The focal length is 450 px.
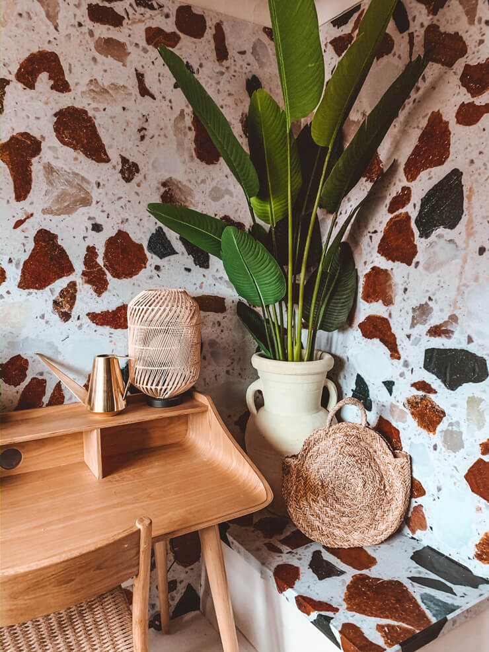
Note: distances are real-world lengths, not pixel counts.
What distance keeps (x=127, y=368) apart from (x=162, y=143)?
802 mm

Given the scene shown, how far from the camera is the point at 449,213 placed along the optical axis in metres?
1.33

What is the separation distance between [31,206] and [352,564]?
146cm

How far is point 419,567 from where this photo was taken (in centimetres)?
132

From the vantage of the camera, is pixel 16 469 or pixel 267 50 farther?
pixel 267 50

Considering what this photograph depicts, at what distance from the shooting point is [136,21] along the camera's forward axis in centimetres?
150

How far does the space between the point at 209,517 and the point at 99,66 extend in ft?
4.65

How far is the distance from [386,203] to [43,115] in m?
1.14

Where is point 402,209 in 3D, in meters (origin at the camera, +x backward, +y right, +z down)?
(-1.48, 0.52, -0.38)

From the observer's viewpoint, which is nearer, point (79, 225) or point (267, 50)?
point (79, 225)

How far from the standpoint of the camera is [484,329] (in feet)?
4.09

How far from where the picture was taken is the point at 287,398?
1.57 m

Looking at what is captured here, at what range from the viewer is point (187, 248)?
1.68 metres

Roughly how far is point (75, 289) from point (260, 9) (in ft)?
4.17

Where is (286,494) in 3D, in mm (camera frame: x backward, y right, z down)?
(-1499, 140, 560)

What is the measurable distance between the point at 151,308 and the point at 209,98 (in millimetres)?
648

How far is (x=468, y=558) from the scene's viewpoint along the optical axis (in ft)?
4.25

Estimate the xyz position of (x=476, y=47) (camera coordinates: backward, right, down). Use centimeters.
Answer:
(-124, 64, -77)

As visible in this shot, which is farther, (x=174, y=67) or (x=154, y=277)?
(x=154, y=277)

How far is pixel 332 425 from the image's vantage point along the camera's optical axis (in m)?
1.60

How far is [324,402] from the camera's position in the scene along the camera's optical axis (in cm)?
187
